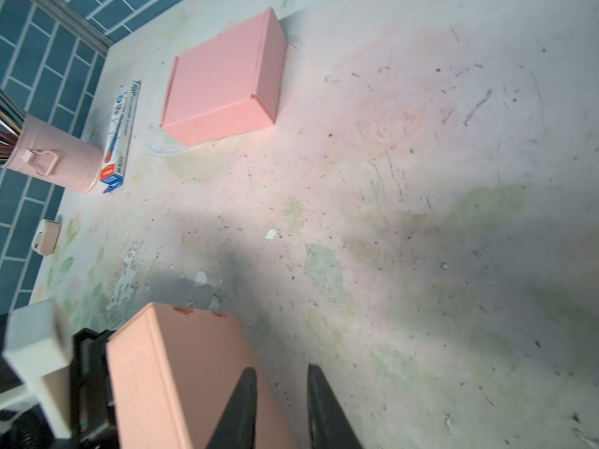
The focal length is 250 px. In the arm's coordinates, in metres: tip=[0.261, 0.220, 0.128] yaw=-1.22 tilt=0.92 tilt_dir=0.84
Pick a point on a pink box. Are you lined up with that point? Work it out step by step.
Pink box: at (225, 80)
Spot straight below the gripper: (358, 351)
Offset right in the image ≈ -0.104 m
Offset up in the image ≈ 0.256 m
Image right, in the arm's axes = (cos(yaw), sin(yaw)) = (cos(-1.22), sin(-1.22)) = (0.344, -0.939)
Image up, in the arm's axes = (-sin(yaw), cos(yaw)) = (0.939, 0.344)
Move = offset right · image right + offset up · image up = -0.104 · (0.344, -0.939) + 0.256 · (0.939, 0.344) = (0.205, 0.186) m
Goal = tip + move = (0.261, 0.220) + (0.205, 0.186) = (0.466, 0.406) m
Distance to move = √(0.205² + 0.186²) = 0.277 m
Lined up (within 0.02 m)? 0.277 ≥ 0.02, so no
